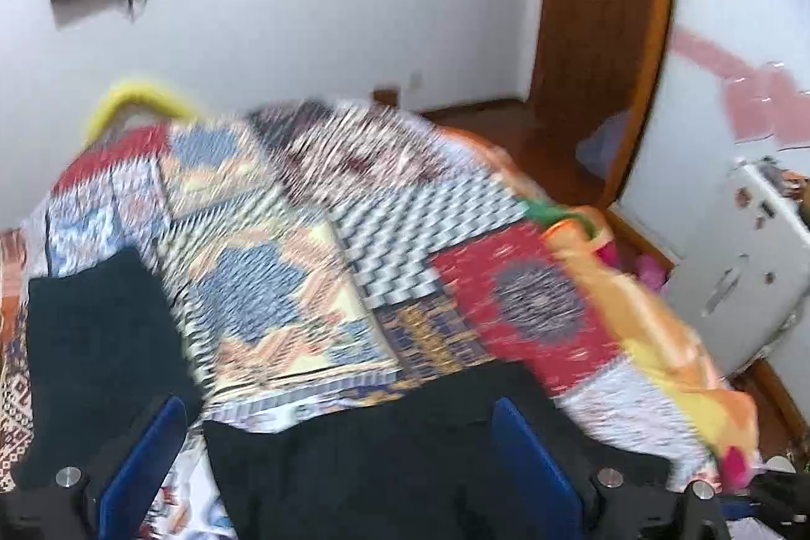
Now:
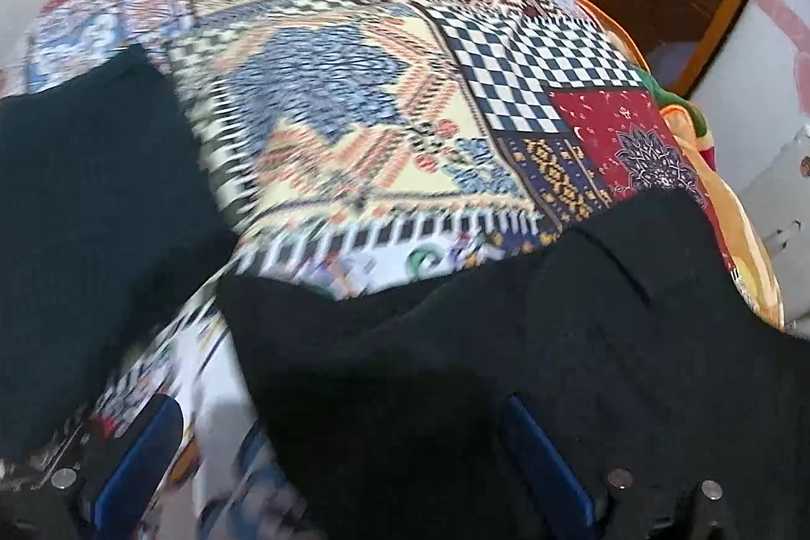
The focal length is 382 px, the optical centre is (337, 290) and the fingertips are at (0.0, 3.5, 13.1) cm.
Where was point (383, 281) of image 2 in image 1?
[280, 425]
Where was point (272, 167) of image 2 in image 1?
[221, 363]
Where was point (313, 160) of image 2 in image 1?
[241, 360]
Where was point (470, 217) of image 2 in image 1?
[337, 381]
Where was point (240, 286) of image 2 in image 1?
[213, 424]
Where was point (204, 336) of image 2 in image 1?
[192, 456]
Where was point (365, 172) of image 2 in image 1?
[272, 363]
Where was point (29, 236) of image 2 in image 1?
[68, 388]
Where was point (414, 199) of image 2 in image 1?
[301, 376]
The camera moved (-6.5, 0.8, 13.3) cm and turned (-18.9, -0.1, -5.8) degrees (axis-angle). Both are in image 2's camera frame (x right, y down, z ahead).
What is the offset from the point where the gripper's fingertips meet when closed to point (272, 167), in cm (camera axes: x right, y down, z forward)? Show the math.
In image 1: (221, 363)
Lens distortion: too large to triangulate
Estimated depth ≈ 16.2 cm
Right of the camera ≈ -2.9 cm
Down from the camera ≈ -5.5 cm
From the fingertips = (right, down, depth) - fingertips = (-2.9, -5.5, 16.2) - (0.0, 3.5, 13.1) = (-2.9, -9.0, 3.1) cm
Would closing now pinch that exact spot? no
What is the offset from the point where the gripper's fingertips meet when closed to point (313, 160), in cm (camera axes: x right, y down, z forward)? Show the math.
In image 1: (241, 360)
Lens distortion: small
Corrected for the turn = (241, 360) rotated by (18.9, 0.1, 5.8) degrees = (242, 223)
Shift in x = 242 - 313 = -71 px
Pixels from centre = 242 - 337 = -95 px
Depth = (focal length · move right - pixels from centre · move ahead) / shift = (382 · (-6.5) - (-95) · 13.3) / (-71) = (-2483 - (-1263.5)) / (-71) = -1219.5 / (-71) = 17.2 cm
Right of the camera ≈ -1.1 cm
Down from the camera ≈ -6.1 cm
From the fingertips = (right, down, depth) - fingertips = (-1.1, -6.1, 17.2) - (0.0, 3.5, 13.1) = (-1.1, -9.6, 4.1) cm
Would closing now pinch that exact spot? no
